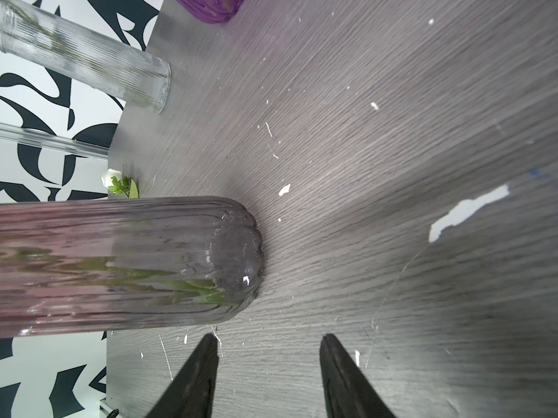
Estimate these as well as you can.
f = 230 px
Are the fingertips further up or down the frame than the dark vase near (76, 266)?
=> down
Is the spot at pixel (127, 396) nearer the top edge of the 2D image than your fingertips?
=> no
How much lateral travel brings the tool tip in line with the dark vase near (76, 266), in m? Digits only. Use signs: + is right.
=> -0.118
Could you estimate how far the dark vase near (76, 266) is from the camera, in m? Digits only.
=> 0.142
